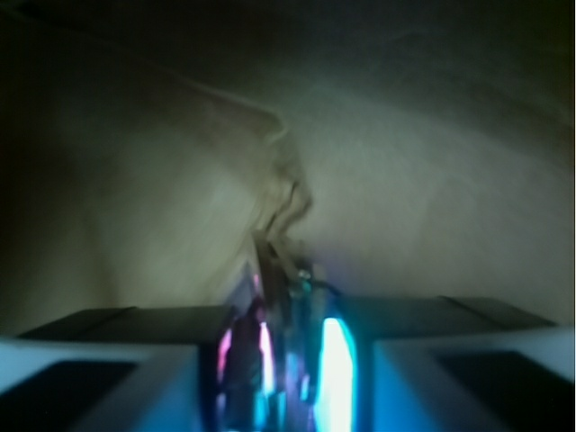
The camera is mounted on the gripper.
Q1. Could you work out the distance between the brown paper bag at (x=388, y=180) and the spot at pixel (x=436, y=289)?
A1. 0.029 m.

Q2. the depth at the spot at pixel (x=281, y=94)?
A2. 0.075 m.

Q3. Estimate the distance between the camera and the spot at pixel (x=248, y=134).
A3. 0.078 m.

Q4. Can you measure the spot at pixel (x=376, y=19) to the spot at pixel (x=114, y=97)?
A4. 0.070 m.

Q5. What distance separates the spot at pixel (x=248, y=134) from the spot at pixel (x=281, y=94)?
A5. 0.013 m.

